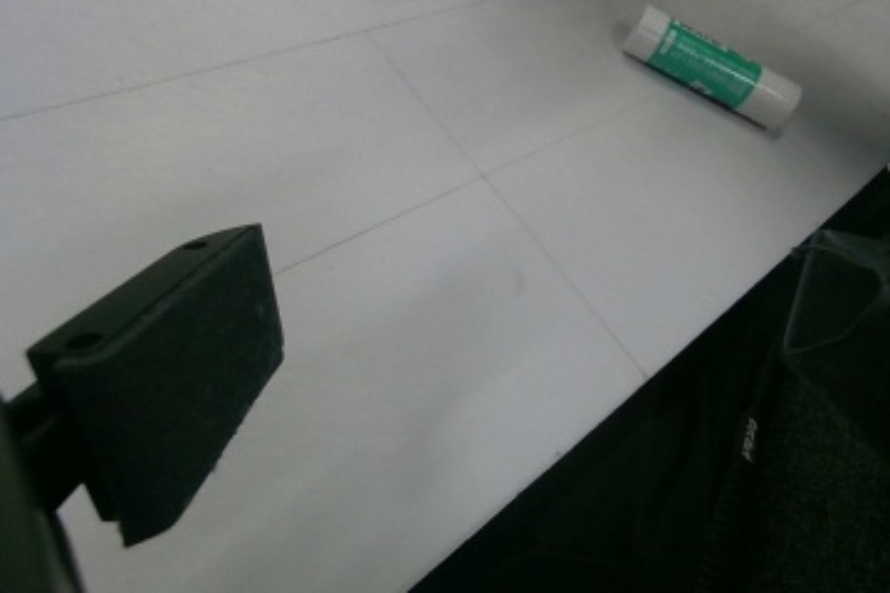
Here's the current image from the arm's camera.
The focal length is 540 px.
How long is the glue stick seen at (737, 82) at its longest point in cm? Round it. Leave out the unit.
Answer:
10
